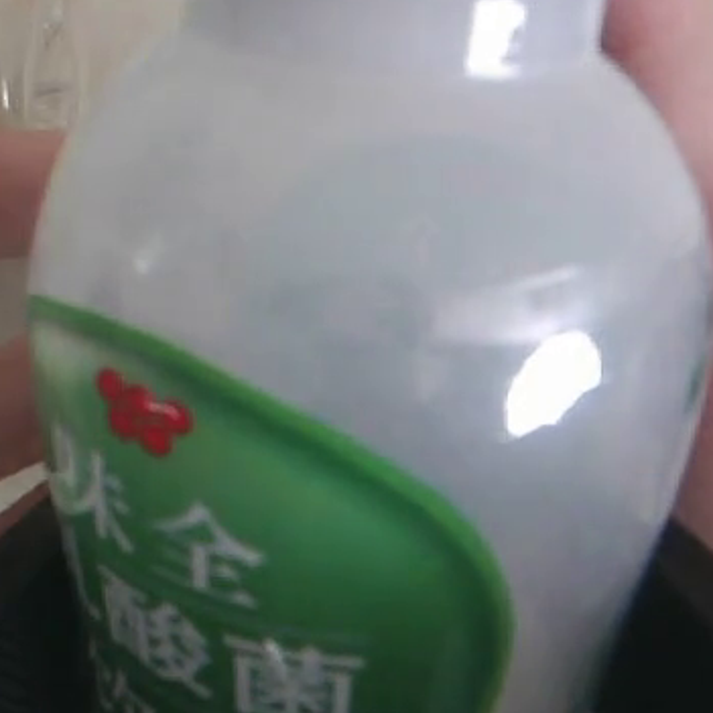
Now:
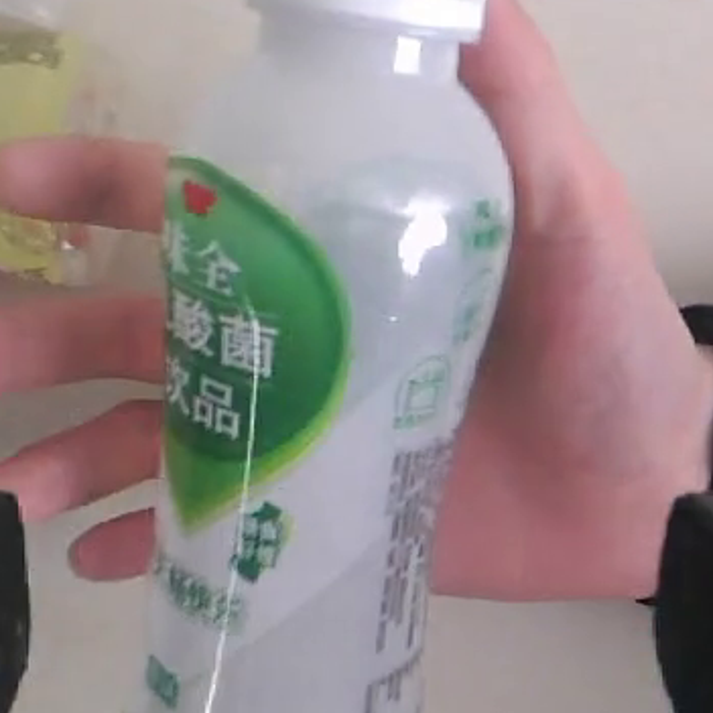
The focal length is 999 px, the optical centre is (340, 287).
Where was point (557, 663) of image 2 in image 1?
hidden
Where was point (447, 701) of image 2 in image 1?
hidden
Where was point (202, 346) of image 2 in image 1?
moved
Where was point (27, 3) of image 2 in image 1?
out of view
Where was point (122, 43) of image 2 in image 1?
out of view
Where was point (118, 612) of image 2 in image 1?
hidden
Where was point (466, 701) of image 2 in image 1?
hidden
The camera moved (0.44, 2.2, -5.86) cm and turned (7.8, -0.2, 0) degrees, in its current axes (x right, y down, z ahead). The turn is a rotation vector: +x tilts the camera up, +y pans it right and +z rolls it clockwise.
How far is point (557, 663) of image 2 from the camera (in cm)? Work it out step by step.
Same point in image 1: hidden, so can't triangulate
Depth by eye ~ 32.1 cm
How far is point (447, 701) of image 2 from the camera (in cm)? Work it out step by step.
Same point in image 1: hidden, so can't triangulate
Depth by eye ~ 32.1 cm
